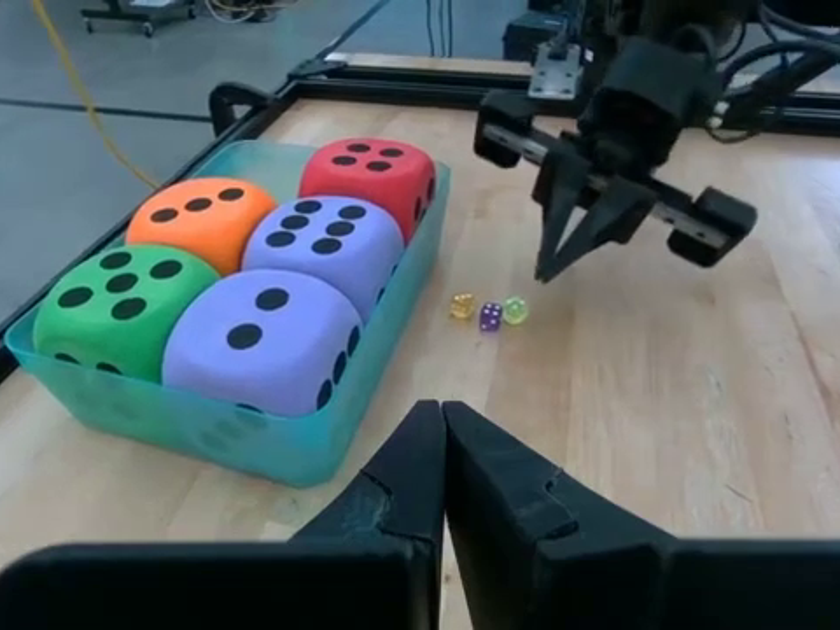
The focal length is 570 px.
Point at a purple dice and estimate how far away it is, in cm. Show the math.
Pixel: (265, 338)
Edges: (182, 316), (347, 359)
Size in pixels = √((347 - 182)² + (359 - 316)²) = 171 px
Real size ≈ 8.2 cm
Distance from the camera = focal length · real size / size in pixels = 570 · 8.2 / 171 = 27.3 cm
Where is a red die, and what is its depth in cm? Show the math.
Pixel: (373, 168)
Edges: (316, 153), (429, 203)
Size in pixels = √((429 - 316)² + (203 - 153)²) = 124 px
Real size ≈ 8.5 cm
Distance from the camera = focal length · real size / size in pixels = 570 · 8.5 / 124 = 39.1 cm
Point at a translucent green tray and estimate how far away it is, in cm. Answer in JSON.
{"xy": [287, 448], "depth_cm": 26.5}
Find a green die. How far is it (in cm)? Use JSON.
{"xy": [112, 307], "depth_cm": 28.2}
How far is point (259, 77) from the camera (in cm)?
307.5
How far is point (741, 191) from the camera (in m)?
0.501
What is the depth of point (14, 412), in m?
0.341
